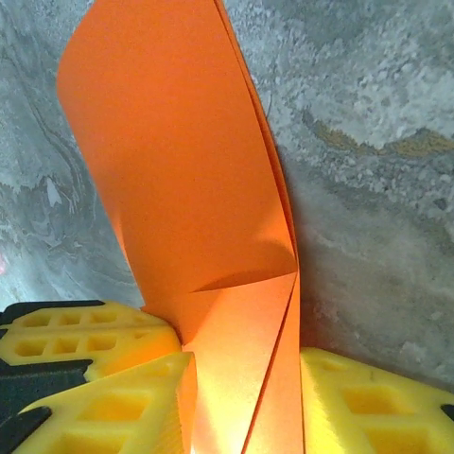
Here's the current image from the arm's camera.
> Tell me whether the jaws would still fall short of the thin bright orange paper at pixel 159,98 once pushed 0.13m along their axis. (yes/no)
no
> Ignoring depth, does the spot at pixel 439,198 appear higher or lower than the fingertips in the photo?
The spot at pixel 439,198 is higher in the photo.
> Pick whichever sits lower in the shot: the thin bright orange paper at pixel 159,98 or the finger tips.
In the shot, the finger tips appear lower than the thin bright orange paper at pixel 159,98.
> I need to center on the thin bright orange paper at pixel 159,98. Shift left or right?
Looks like left.
